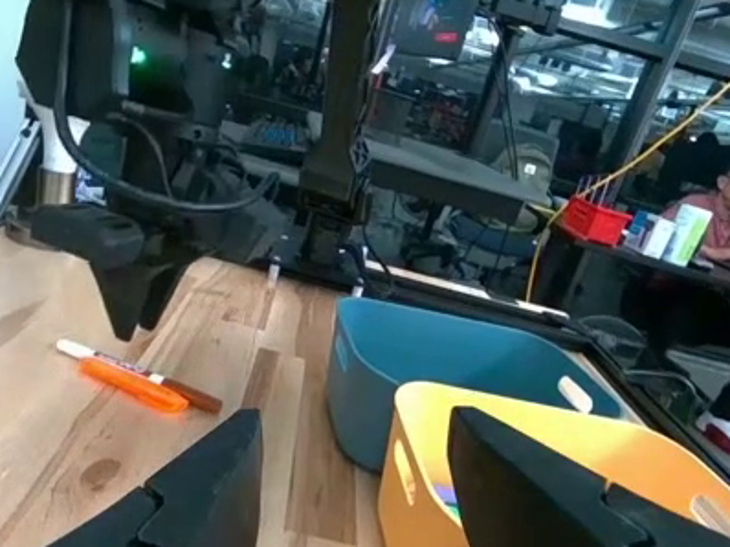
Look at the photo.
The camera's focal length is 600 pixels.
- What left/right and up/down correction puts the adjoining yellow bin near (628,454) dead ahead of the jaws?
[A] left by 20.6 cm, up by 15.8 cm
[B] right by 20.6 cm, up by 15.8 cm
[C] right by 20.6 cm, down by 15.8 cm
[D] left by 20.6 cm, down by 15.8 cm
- [C]
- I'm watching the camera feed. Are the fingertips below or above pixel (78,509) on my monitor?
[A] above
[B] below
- [A]
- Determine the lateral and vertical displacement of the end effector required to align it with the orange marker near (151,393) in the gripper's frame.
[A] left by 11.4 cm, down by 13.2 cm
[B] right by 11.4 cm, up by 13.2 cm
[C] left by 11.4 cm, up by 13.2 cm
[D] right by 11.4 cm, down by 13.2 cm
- [A]
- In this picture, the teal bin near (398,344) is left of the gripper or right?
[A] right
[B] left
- [A]
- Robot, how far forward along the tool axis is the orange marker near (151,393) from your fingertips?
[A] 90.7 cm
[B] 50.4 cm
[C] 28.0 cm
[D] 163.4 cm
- [C]
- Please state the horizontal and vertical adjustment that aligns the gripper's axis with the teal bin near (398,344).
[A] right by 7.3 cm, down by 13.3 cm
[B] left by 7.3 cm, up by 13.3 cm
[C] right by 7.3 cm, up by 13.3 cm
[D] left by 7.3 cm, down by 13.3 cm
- [A]
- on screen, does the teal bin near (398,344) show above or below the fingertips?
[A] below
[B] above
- [B]
